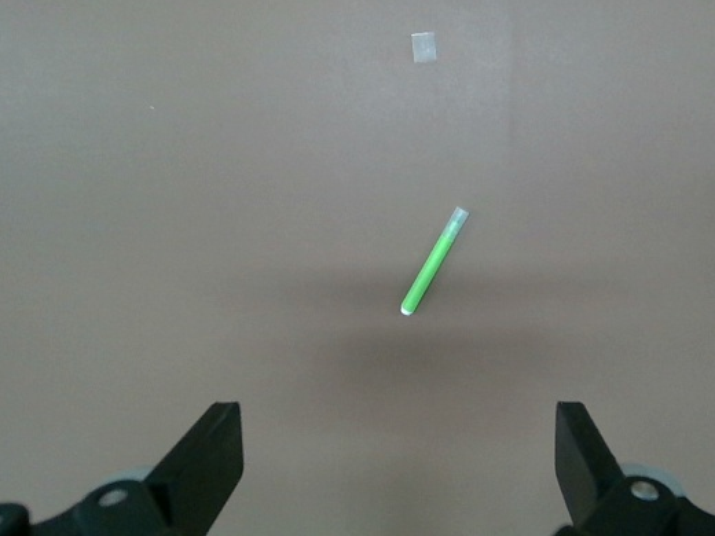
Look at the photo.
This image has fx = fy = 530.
### Distance from the end of the fingers to the green pen at (424, 278), please.
Something like 16.6 inches.

